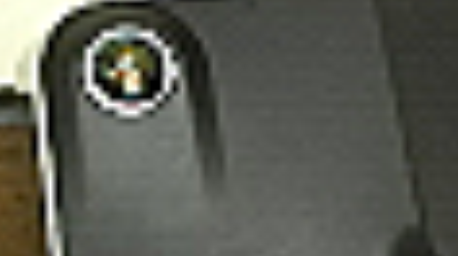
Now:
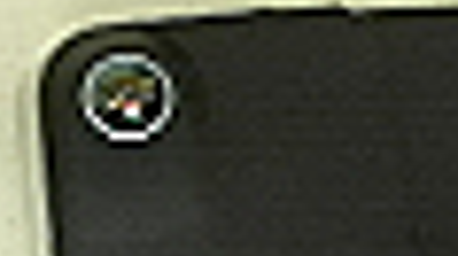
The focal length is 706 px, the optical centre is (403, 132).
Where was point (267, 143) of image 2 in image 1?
[268, 116]
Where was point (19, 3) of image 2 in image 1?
out of view
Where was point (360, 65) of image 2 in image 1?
[360, 37]
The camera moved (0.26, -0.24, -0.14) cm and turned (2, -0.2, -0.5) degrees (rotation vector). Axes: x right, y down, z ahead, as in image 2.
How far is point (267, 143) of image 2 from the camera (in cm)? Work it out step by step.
Match in image 1: (268, 116)
Lens distortion: small
Corrected for the turn = (268, 116) rotated by (-2, 0.2, 0.5) degrees = (271, 139)
Shift in x = 271 - 267 = 4 px, too small to triangulate
Depth ≈ 46.8 cm
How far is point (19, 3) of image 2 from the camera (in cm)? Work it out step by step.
Match in image 1: out of view, so can't triangulate
Depth ≈ 69.1 cm
